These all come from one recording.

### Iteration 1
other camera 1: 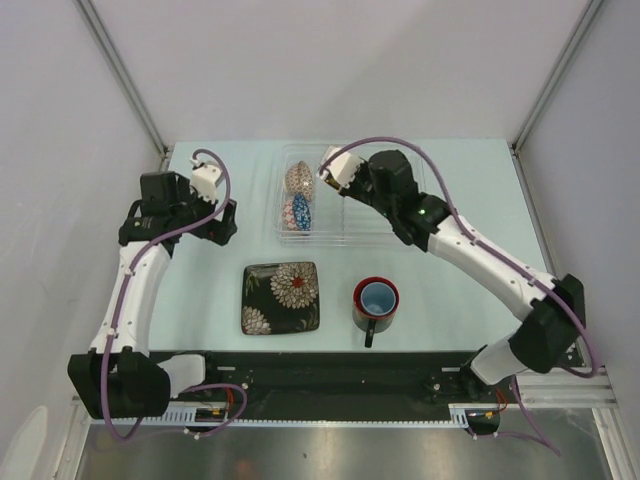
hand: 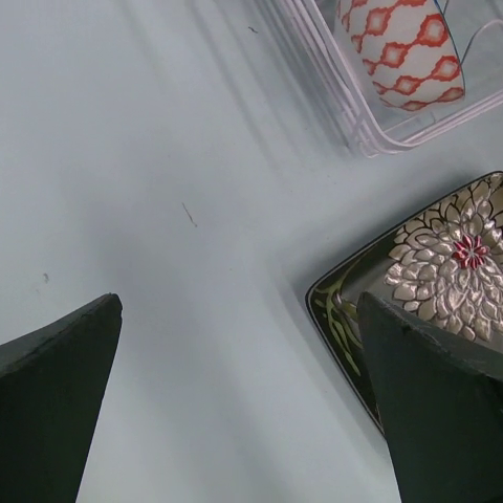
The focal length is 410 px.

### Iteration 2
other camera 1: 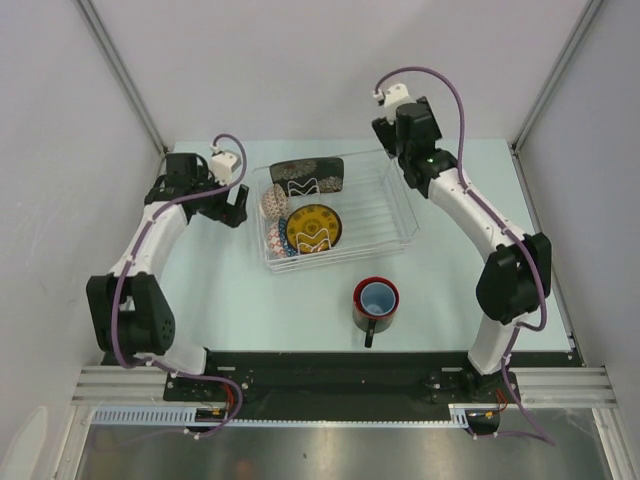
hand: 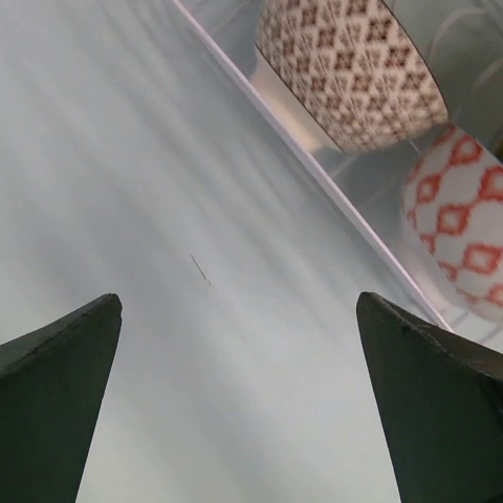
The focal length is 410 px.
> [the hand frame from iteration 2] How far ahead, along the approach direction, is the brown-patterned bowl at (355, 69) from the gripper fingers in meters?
0.077
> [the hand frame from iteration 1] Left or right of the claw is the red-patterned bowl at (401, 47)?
right
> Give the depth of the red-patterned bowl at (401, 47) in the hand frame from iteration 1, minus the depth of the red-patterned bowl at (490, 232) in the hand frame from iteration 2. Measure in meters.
0.067
